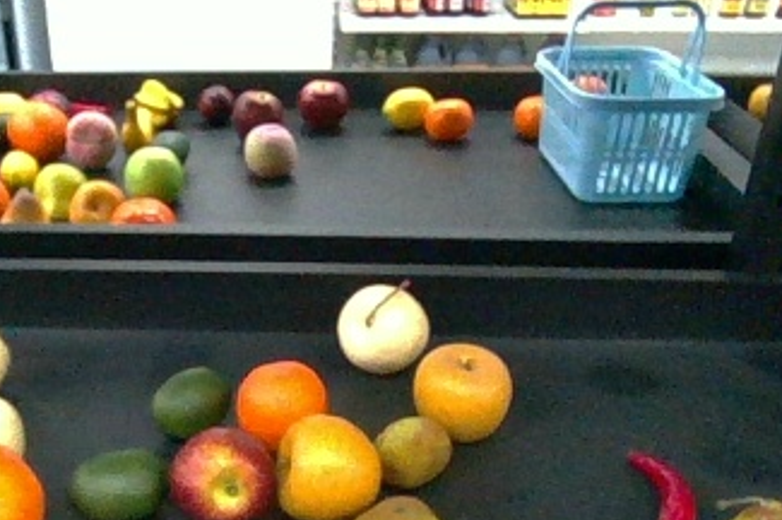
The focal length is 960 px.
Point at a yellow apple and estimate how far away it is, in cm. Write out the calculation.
Location: (465, 391)
Edges: (423, 356), (504, 421)
Apparent size = √((504 - 423)² + (421 - 356)²) = 104 px
Actual size ≈ 9.4 cm
Depth = focal length · actual size / apparent size = 960 · 9.4 / 104 = 86.8 cm
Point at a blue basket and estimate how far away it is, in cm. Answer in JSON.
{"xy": [631, 119], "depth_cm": 133.9}
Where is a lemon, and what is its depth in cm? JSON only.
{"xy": [410, 109], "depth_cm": 170.5}
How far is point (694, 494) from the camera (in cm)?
79.7
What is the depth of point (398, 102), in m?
1.711
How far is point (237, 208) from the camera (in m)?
1.392
